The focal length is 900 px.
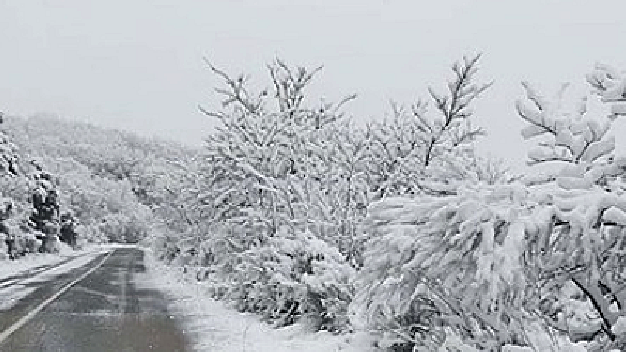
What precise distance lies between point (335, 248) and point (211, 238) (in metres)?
12.0

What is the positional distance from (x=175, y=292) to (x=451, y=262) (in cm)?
2180

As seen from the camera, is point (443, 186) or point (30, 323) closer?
point (443, 186)

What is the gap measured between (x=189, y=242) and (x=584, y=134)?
31921 millimetres

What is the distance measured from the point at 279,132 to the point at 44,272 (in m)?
16.3

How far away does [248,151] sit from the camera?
22.2m

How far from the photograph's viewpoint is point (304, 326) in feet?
49.9

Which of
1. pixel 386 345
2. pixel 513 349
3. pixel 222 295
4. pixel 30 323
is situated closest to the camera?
pixel 513 349

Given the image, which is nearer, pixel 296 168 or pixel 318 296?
pixel 318 296

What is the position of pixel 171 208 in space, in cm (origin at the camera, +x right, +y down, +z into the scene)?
(-730, 171, 4661)

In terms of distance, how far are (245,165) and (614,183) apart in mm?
15242

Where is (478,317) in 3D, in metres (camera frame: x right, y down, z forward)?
(1.12, 0.96, 6.01)

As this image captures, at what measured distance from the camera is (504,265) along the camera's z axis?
17.7ft

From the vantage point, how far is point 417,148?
1843 centimetres

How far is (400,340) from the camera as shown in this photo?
11054mm

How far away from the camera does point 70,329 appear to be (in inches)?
565

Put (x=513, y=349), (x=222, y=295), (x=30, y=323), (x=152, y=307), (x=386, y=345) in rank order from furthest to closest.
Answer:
1. (x=222, y=295)
2. (x=152, y=307)
3. (x=30, y=323)
4. (x=386, y=345)
5. (x=513, y=349)

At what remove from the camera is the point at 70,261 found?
47880mm

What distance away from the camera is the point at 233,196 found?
79.1 feet

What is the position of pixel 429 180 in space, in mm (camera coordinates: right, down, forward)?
(848, 35, 6454)

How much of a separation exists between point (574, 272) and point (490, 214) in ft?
2.45

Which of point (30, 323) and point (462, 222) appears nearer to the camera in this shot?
point (462, 222)

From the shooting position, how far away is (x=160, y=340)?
536 inches
